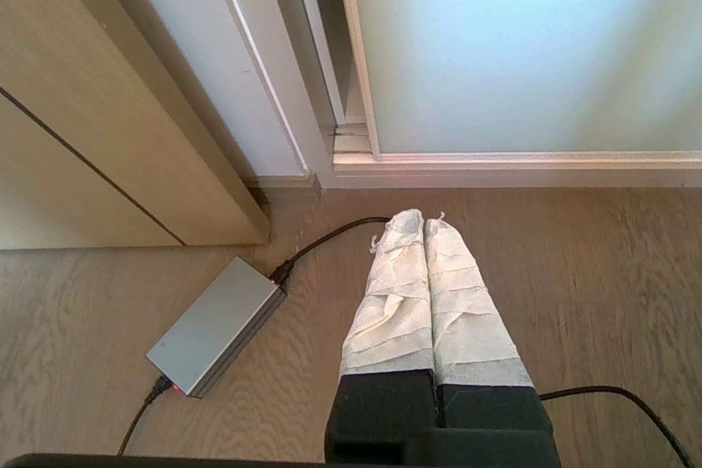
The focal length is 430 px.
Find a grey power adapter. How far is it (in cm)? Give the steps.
Pixel: (222, 320)
Opposite edges: (170, 380), (264, 276)
Apparent size = sqrt((264 - 170)**2 + (380 - 276)**2) = 140 px
Physical size ~ 20.5 cm
Depth = focal length * physical size / apparent size = 430 * 20.5 / 140 = 63.0 cm
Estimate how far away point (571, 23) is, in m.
0.52
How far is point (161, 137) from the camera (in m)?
0.50
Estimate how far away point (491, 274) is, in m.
0.74
